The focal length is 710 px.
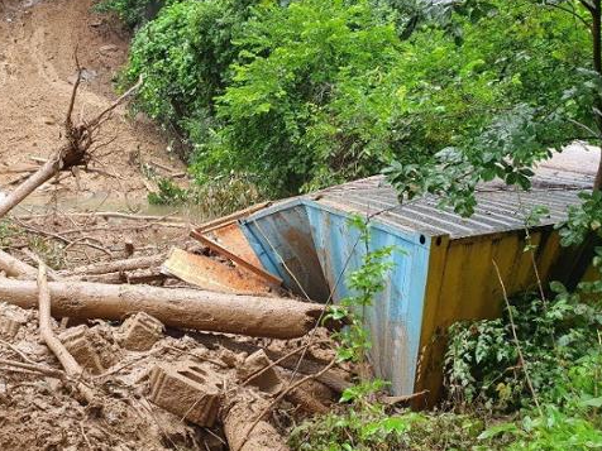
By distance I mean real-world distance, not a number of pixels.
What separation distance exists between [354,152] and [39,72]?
12.3 metres

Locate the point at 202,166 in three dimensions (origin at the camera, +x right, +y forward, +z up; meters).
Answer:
(-1.66, 11.98, 1.00)

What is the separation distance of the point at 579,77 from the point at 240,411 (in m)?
2.72

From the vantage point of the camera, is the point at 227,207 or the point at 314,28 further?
the point at 227,207

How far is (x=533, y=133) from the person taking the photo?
327cm

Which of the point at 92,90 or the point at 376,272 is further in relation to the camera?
the point at 92,90

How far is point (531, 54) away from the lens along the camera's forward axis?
583 centimetres

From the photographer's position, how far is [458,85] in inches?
297

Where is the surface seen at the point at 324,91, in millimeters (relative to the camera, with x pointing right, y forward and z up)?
(325, 9999, 1879)

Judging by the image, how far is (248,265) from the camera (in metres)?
6.52

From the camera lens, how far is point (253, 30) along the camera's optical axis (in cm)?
1091

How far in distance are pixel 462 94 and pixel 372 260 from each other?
3.44 m

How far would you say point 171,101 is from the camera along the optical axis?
16535 mm

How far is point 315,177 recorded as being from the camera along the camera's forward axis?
9.48 m

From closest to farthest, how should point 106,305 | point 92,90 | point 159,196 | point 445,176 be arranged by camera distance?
point 445,176 < point 106,305 < point 159,196 < point 92,90

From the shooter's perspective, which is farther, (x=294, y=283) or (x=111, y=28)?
(x=111, y=28)

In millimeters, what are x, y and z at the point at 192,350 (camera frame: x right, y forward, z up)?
(-773, 5061, -895)

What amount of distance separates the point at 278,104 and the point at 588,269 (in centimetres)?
589

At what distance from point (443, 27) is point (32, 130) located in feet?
48.4

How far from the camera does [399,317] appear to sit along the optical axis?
15.4 ft

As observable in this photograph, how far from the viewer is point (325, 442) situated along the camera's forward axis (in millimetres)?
4090

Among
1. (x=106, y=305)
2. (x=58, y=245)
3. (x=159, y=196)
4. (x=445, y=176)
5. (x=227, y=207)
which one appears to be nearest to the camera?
(x=445, y=176)

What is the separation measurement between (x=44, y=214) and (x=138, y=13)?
1032 centimetres
